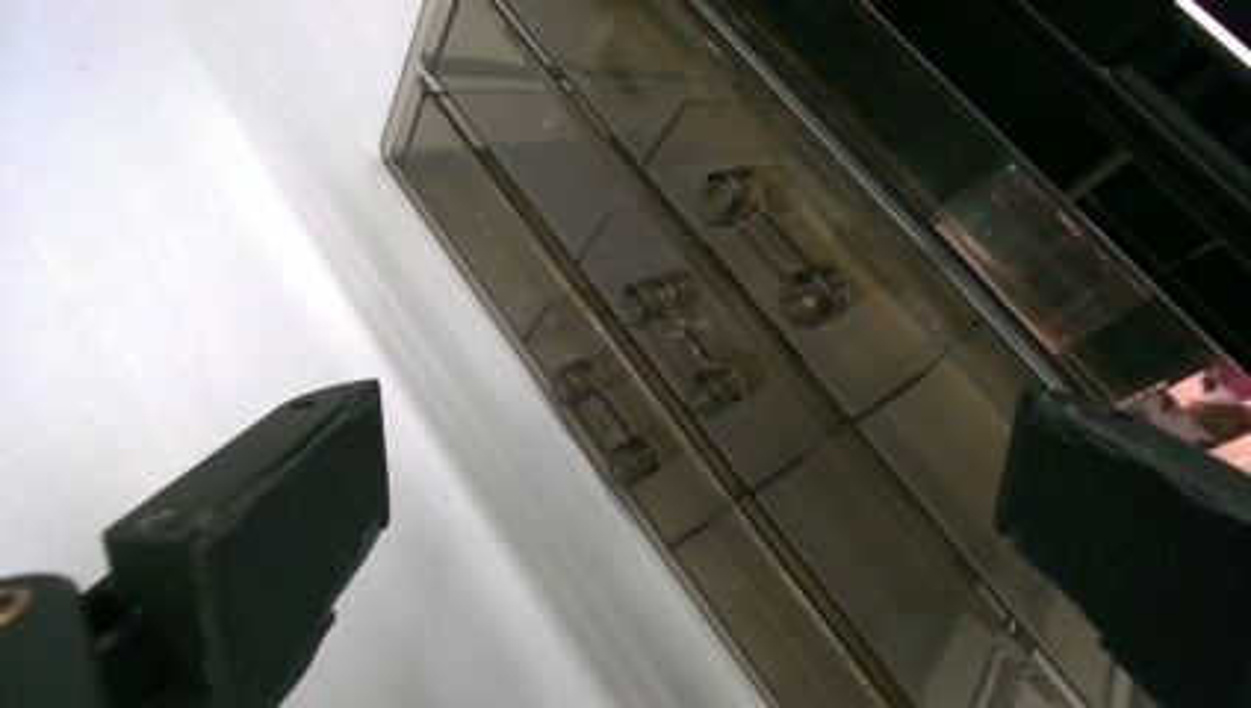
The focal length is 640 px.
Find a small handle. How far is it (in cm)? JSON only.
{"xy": [815, 287], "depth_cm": 11.9}
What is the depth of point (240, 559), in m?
0.057
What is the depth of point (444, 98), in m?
0.180
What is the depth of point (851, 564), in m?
0.139
